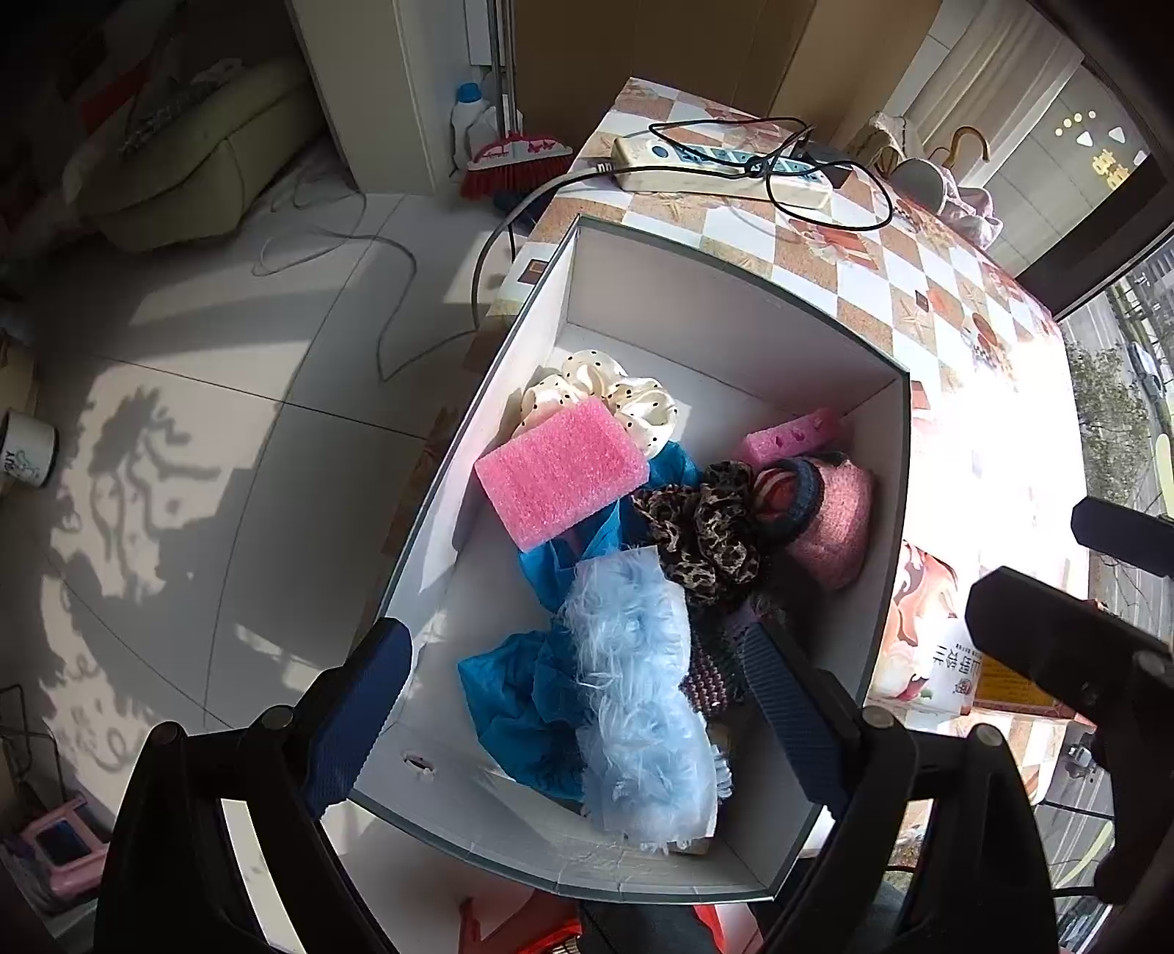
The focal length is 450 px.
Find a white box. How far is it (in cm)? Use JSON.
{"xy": [743, 356], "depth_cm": 25.4}
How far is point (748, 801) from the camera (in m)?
0.189
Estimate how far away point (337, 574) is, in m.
0.764
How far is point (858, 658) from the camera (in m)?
0.166
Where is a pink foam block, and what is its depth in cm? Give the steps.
Pixel: (548, 478)
Edge pixels: (495, 510), (625, 432)
Size in the image = √((625 − 495)² + (510 − 432)²) = 152 px
Real size ≈ 6.9 cm
Distance = focal length × real size ÷ size in the image = 450 × 6.9 ÷ 152 = 20.4 cm
